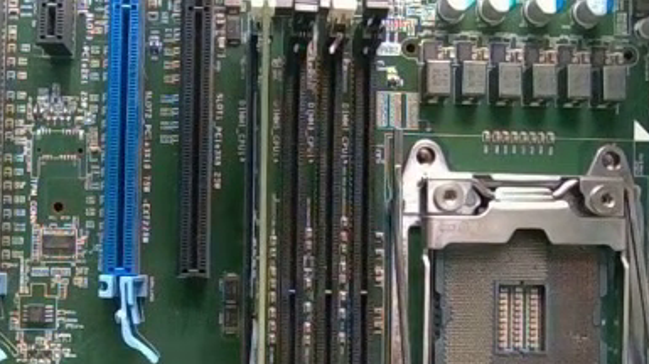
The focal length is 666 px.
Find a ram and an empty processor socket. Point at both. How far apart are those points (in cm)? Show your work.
Ram: at (259, 275), depth: about 19.1 cm
Empty processor socket: at (525, 305), depth: about 19.6 cm
Gap across the image: about 7.9 cm
Depth gap = 19.6 - 19.1 = 0.5 cm
Straight-line distance = sqrt(gap across the image^2 + depth gap^2) = sqrt(7.9^2 + 0.5^2) = 7.9 cm
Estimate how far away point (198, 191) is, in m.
0.189
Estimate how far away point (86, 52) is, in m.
0.196
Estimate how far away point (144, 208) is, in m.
0.195
